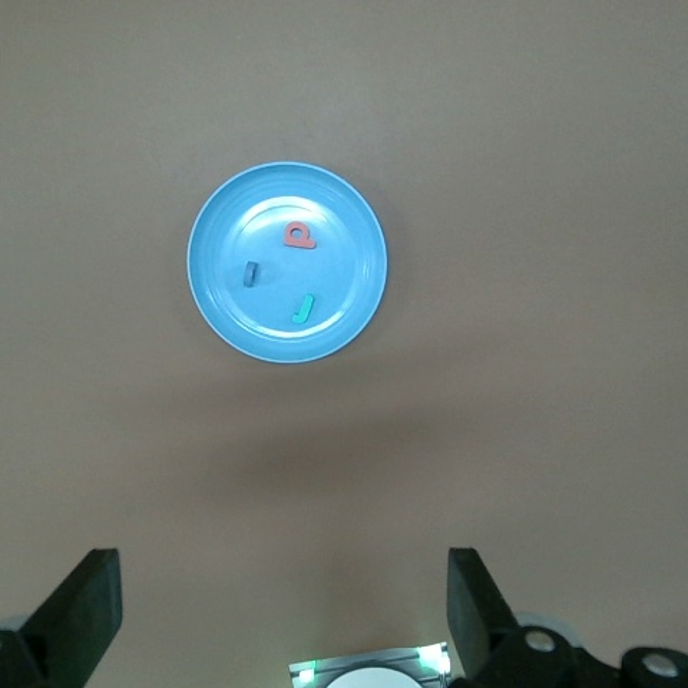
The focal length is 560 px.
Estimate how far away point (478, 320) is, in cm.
58.9
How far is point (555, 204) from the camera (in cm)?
56.4
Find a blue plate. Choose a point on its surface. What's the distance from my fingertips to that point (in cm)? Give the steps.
Where the fingertips would meet: pixel (286, 560), depth ~ 16.4 cm
Blue plate: pixel (222, 307), depth ~ 56.9 cm
Forward = object depth - fingertip depth = 56.9 - 16.4 = 40.5 cm
Right of the fingertips ~ -9.0 cm
Down from the fingertips ~ -10.6 cm
Distance = sqrt(forward**2 + right**2 + down**2) = sqrt(40.5**2 + (-9.0)**2 + (-10.6)**2) = 42.8 cm
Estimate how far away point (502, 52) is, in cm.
53.3
